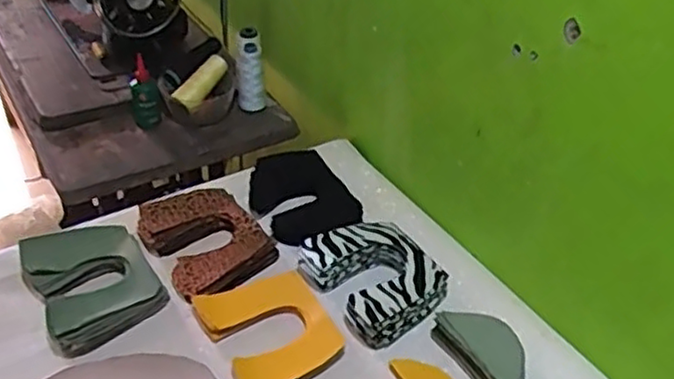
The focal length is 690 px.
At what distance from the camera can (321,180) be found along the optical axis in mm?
969

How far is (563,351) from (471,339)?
0.389 ft

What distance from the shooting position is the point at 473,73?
31.82 inches

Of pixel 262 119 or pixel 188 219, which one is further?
pixel 262 119

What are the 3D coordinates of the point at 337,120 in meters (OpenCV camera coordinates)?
(0.001, -0.113, 1.129)

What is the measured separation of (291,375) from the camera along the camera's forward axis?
72.4cm

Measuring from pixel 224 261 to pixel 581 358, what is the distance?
1.404 feet

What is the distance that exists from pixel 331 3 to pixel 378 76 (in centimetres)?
16.8

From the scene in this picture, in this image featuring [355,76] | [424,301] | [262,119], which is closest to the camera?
[424,301]

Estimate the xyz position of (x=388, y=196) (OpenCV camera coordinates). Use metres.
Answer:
(0.074, 0.010, 1.003)

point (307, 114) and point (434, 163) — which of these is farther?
point (307, 114)

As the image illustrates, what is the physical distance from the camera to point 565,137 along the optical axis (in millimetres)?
712

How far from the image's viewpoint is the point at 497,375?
71.4 centimetres

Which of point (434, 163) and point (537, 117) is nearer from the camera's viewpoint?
point (537, 117)

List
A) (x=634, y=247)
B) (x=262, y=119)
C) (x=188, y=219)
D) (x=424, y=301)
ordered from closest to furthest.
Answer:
(x=634, y=247) < (x=424, y=301) < (x=188, y=219) < (x=262, y=119)

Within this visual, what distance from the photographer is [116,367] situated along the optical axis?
2.271ft

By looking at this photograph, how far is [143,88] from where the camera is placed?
111.8 centimetres

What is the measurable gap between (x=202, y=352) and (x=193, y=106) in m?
0.49

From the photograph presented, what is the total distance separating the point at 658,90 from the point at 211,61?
0.74 meters

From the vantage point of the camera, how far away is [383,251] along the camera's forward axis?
85.7 cm

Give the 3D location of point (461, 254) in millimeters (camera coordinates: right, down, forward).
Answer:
(158, 83, 880)

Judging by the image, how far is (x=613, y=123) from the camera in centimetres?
65.6

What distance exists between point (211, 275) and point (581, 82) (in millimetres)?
466
